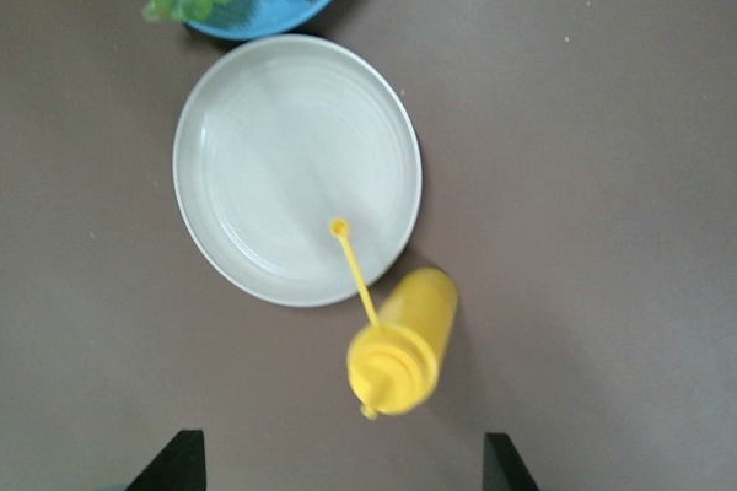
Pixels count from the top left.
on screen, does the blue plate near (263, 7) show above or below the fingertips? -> Above
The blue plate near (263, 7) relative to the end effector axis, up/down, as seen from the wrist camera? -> 22.9 centimetres up
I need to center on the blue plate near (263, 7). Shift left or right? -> Left
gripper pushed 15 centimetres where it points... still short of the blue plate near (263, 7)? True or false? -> True
